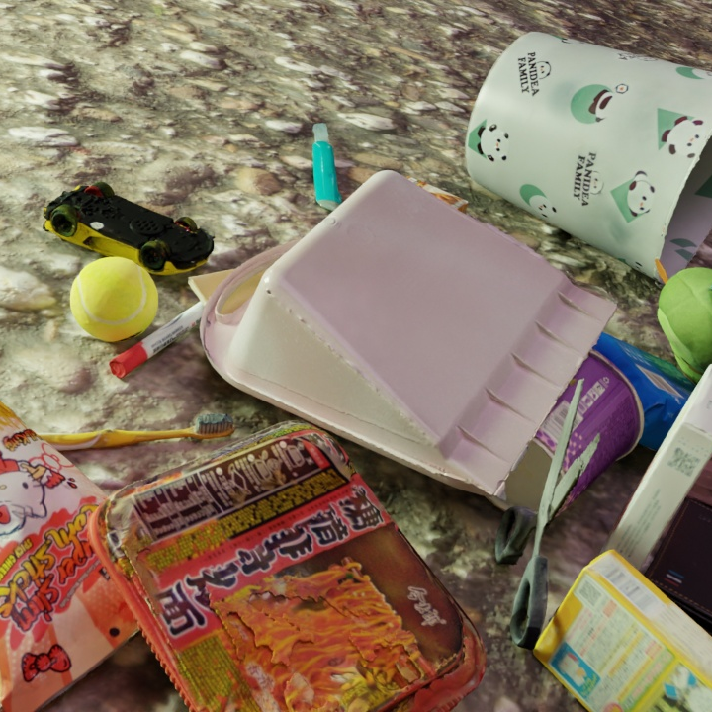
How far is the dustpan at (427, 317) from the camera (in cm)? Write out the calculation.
Edge pixels: (193, 277), (520, 462)
Physical span across the line of sight ≈ 28.3 cm
Apparent span = √((520 - 193)² + (462 - 277)²) = 376 px
Focal length ≈ 910 px
Distance from the camera = focal length × physical span / apparent span = 910 × 28.3 / 376 = 68.5 cm
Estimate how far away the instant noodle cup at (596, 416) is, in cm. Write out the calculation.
Edge pixels: (608, 361), (504, 510)
Physical span across the line of sight ≈ 13.2 cm
Apparent span = √((608 - 504)² + (510 - 361)²) = 182 px
Distance from the camera = focal length × physical span / apparent span = 910 × 13.2 / 182 = 66.0 cm
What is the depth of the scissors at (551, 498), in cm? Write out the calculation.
Edge pixels: (583, 379), (509, 622)
Physical span across the line of sight ≈ 15.4 cm
Apparent span = √((583 - 509)² + (622 - 379)²) = 254 px
Distance from the camera = focal length × physical span / apparent span = 910 × 15.4 / 254 = 55.2 cm
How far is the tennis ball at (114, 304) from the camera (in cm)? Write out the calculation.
Edge pixels: (69, 299), (158, 299)
Physical span across the line of sight ≈ 6.8 cm
Apparent span = 158 - 69 = 89 px
Distance from the camera = focal length × physical span / apparent span = 910 × 6.8 / 89 = 69.5 cm
